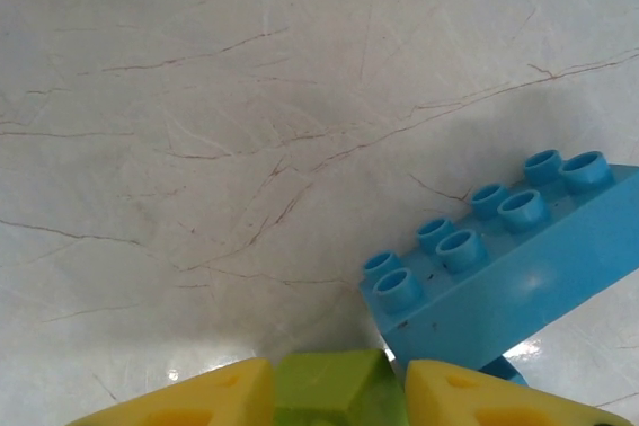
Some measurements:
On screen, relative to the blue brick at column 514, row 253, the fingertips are lower.
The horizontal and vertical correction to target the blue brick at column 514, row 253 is 3.5 cm to the right and 2.7 cm up.
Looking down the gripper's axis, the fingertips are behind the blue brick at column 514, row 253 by 0.8 cm.
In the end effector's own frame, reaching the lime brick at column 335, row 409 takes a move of 0.1 cm to the left, 0.1 cm down and 0.6 cm back.
